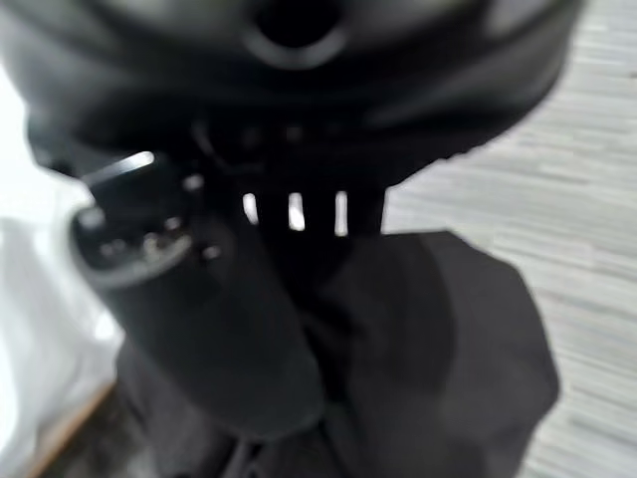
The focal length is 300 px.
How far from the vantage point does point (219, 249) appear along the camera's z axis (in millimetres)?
64

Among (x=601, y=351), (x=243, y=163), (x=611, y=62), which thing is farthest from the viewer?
(x=611, y=62)

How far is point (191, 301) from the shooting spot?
0.062 metres

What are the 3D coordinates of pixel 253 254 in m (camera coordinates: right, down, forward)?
(-0.014, 0.001, 0.068)

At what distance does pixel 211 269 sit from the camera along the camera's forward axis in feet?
0.206

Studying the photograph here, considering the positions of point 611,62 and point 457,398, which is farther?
point 611,62

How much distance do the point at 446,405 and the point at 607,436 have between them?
65.9 cm

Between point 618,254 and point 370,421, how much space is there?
91.1cm

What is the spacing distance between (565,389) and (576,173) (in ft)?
2.104

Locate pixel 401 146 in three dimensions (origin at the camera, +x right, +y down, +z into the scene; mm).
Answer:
(18, -22, 64)

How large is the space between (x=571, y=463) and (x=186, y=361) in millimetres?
678

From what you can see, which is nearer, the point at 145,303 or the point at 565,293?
the point at 145,303

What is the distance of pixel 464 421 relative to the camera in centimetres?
7.9

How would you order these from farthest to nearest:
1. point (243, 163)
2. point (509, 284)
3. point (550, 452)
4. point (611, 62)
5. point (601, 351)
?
point (611, 62), point (601, 351), point (550, 452), point (509, 284), point (243, 163)

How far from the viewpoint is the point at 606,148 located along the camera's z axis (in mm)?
895

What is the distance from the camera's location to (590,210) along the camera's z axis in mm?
774

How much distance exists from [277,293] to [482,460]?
6.9 cm

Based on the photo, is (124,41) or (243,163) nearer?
(124,41)

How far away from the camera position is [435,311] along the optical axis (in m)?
0.087

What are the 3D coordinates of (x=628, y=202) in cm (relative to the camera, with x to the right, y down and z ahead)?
(80.7, -11.8, 76.6)

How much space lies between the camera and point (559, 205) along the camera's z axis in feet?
2.631

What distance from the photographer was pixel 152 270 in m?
0.058

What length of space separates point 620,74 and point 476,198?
878 mm
